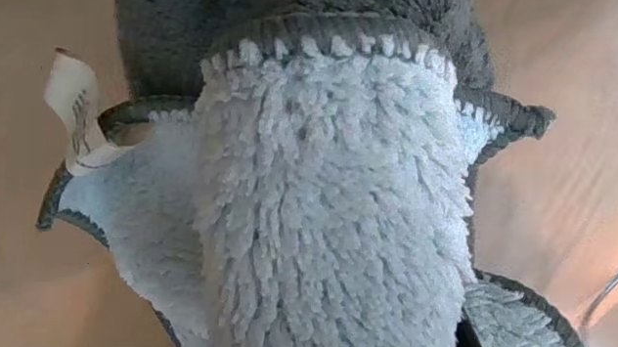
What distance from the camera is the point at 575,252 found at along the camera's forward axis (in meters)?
0.708

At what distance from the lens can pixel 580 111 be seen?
580mm

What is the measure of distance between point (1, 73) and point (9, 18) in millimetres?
27

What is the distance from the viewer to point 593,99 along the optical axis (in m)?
0.579

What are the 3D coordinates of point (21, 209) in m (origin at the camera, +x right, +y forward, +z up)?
(-0.162, 0.354, -0.020)

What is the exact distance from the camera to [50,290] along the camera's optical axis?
1.280 feet

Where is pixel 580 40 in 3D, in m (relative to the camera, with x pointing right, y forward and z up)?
(0.218, 0.531, 0.105)

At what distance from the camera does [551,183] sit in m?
0.624

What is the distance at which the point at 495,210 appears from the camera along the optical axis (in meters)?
0.611

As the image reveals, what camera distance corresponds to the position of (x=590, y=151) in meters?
0.621

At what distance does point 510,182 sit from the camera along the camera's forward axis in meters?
0.599

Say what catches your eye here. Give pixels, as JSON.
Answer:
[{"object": "cloth", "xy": [331, 259]}]

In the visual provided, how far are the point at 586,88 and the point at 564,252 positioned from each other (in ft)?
0.704
